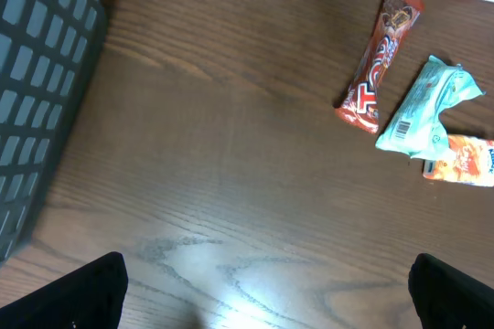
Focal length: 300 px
### Question for the scene: gripper goes 10 cm ahead in its facing direction — is the green packet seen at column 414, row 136 still beyond it?
Yep.

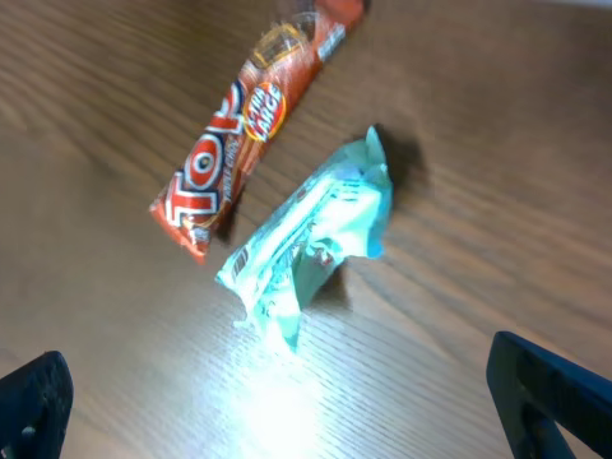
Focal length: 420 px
### Question for the scene: gripper goes 5 cm ahead in its facing direction — is the green packet still beyond it?
Yep.

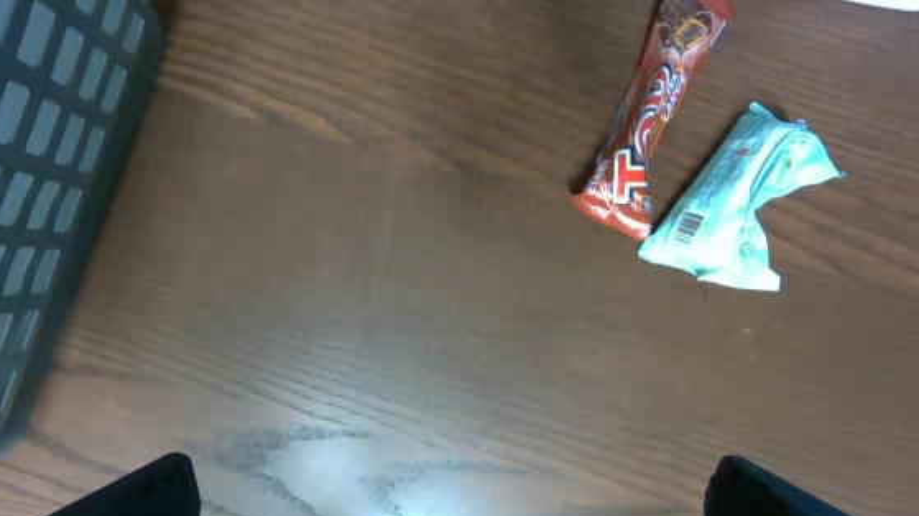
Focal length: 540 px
### Question for the scene: gripper goes 10 cm ahead in its facing direction — is the grey basket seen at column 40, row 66 still beyond it?
Yep.

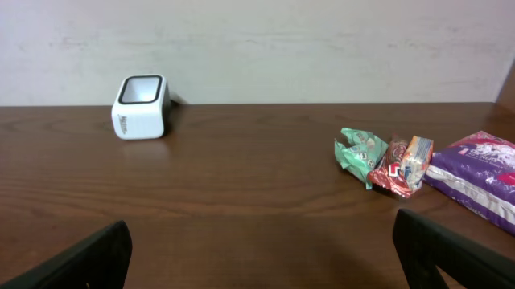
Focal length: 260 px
### Question for the scene: gripper goes 43 cm ahead in its facing direction — is the purple packet seen at column 471, row 169 still beyond it?
Nope.

